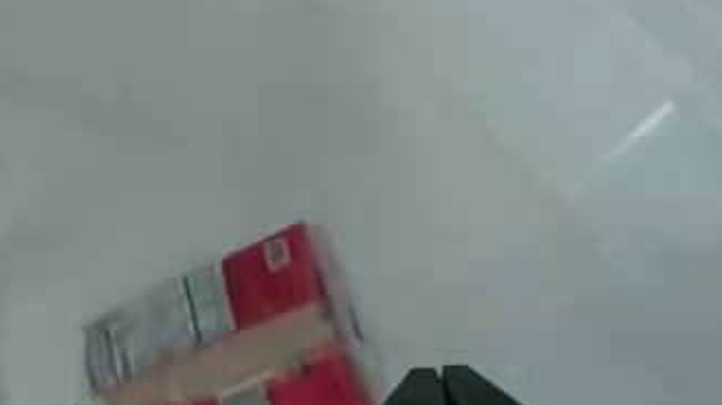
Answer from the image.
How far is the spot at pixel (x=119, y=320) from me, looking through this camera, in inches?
16.2
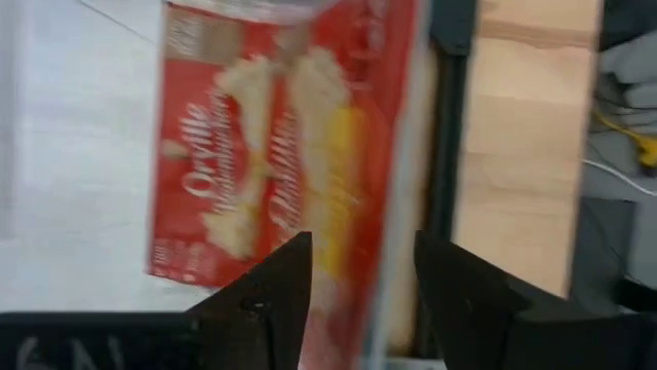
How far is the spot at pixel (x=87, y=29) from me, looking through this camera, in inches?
10.2
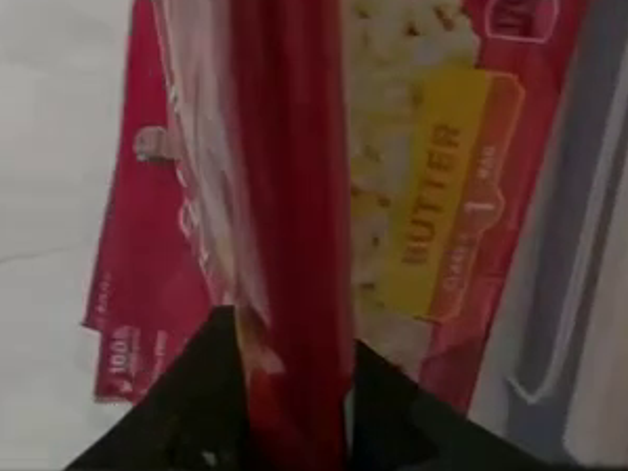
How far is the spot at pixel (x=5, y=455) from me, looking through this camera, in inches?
11.8
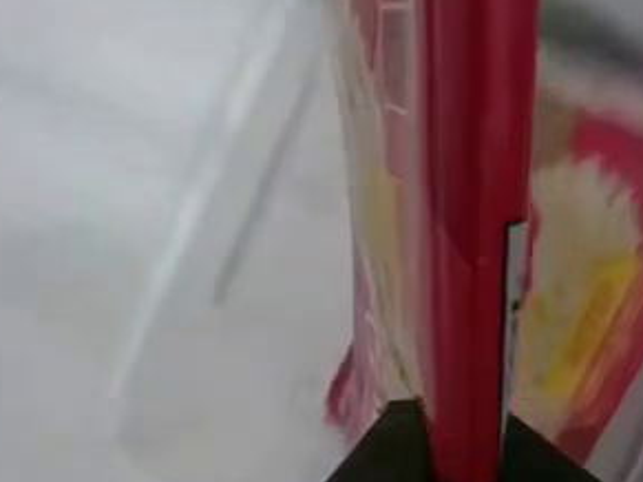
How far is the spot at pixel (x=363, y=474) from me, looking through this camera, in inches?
3.0
